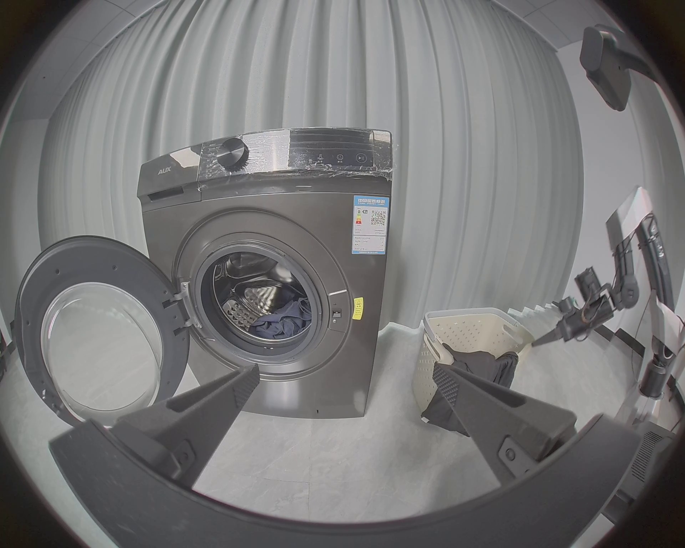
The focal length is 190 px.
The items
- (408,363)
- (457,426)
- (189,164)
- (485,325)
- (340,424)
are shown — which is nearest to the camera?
(189,164)

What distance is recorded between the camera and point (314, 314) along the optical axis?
0.41 meters

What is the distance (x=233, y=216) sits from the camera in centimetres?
33.1

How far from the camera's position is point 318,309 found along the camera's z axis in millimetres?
402

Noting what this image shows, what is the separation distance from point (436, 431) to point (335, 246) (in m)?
0.72

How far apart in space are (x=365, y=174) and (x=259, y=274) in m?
0.56

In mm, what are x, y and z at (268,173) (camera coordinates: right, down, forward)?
(-130, -179, 294)

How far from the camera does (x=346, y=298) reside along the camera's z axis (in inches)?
15.46

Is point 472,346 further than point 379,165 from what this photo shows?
Yes

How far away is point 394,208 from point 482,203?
545 mm

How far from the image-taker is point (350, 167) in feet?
0.96

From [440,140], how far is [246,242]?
38.08 inches

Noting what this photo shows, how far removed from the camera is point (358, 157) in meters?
0.29

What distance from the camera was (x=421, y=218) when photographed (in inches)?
34.97

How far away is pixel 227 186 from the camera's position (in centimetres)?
30.1

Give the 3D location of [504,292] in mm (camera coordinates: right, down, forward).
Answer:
(1188, 139, 1070)

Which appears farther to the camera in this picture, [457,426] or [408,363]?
[408,363]

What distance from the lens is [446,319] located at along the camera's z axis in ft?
2.08

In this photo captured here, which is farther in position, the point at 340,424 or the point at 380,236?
the point at 340,424

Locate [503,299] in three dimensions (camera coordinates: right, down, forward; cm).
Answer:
(119.4, 19.3, 108.7)

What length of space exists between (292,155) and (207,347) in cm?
54.4

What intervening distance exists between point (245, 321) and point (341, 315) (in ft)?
1.41

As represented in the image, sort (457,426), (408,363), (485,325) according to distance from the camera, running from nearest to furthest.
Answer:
1. (457,426)
2. (485,325)
3. (408,363)
